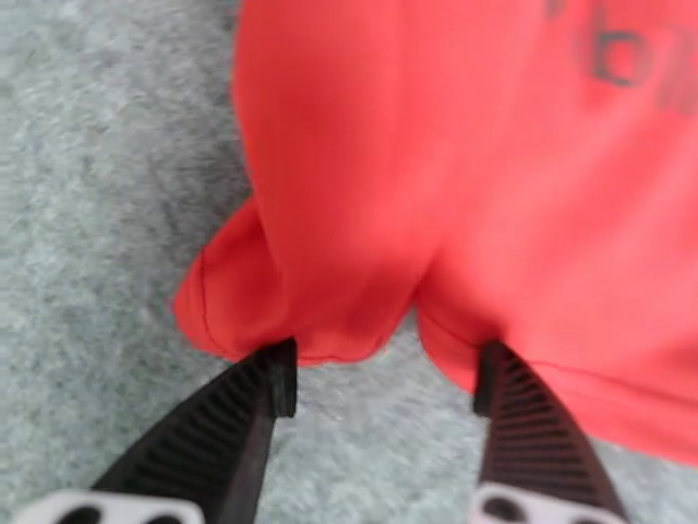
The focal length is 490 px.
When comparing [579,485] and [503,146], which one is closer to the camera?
[579,485]

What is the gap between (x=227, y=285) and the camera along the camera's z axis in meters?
0.14

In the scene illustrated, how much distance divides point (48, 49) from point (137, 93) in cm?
3.6

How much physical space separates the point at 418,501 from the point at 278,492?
0.04 metres

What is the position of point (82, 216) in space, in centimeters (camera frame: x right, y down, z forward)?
(-8.4, -1.3, 16.2)

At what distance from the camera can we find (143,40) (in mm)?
169

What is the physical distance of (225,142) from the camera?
167 millimetres

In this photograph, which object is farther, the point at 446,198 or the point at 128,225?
the point at 128,225

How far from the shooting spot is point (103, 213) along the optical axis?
0.16 m

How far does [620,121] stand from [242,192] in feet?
0.37

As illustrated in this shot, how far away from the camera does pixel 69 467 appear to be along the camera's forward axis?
0.15 metres

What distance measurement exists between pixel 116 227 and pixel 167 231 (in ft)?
0.05

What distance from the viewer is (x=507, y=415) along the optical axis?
0.10m

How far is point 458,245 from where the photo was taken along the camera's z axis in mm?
134

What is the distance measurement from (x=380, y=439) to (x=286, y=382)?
0.05m

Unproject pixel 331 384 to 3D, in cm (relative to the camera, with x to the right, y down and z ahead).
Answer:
(-0.3, 4.1, 15.6)

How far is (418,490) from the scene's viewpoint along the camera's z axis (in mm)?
151

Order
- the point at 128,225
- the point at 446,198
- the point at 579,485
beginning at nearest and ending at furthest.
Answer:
the point at 579,485, the point at 446,198, the point at 128,225

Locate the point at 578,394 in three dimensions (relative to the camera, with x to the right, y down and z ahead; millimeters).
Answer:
(65, 38, 138)

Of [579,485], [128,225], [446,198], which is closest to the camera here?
[579,485]

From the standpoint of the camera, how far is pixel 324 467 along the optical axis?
0.499 feet

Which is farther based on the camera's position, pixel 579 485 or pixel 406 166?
pixel 406 166

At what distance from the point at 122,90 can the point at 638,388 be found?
18.3cm
